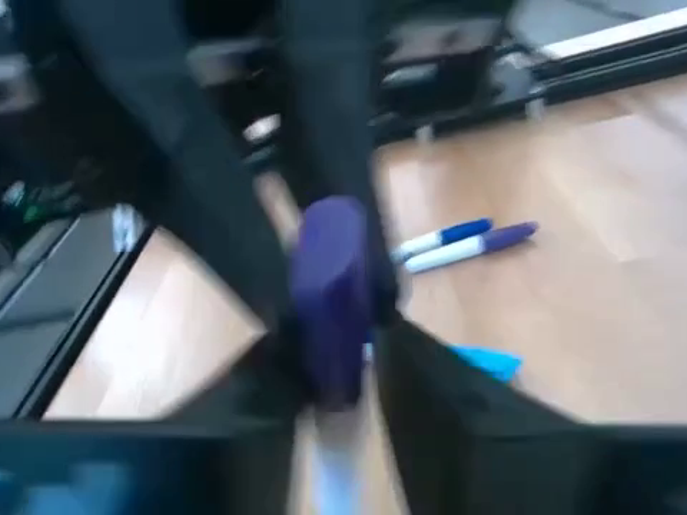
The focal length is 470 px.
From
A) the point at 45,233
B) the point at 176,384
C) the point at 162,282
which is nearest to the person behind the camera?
the point at 176,384

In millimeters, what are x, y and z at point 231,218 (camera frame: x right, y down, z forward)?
(-21, -7, 85)

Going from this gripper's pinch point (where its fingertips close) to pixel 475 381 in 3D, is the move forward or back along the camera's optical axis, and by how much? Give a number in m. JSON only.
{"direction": "back", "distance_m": 0.036}

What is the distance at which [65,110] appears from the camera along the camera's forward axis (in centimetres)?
9.7

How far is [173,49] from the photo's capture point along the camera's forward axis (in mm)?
93

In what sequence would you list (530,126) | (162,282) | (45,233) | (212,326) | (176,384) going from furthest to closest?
(45,233), (530,126), (162,282), (212,326), (176,384)

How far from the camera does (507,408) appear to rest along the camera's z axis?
0.065 m

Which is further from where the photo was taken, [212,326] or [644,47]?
[644,47]

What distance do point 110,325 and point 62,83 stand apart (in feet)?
1.026

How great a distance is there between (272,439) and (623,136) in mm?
436

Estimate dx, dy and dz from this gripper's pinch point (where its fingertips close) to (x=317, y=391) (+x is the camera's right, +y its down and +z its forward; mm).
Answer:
(-5, 7, -21)

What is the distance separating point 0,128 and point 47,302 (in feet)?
1.199

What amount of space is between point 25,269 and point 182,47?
19.58 inches

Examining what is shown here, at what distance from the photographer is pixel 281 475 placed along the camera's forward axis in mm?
70

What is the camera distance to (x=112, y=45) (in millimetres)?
87

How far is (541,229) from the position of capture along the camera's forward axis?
1.097 feet

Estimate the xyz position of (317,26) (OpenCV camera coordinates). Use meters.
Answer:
(-0.006, -0.052, 0.105)

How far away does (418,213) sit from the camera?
0.385 m

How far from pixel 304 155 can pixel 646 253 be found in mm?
271

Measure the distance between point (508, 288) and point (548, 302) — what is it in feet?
0.080

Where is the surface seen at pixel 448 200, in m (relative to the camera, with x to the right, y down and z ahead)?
(0.084, -0.046, 0.390)

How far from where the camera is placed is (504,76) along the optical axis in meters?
0.487

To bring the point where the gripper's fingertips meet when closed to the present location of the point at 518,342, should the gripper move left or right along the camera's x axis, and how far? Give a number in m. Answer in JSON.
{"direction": "right", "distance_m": 0.094}

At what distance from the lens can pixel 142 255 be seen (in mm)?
442

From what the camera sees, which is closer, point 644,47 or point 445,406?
point 445,406

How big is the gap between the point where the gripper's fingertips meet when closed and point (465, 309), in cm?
19.6

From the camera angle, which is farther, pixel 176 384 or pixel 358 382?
pixel 176 384
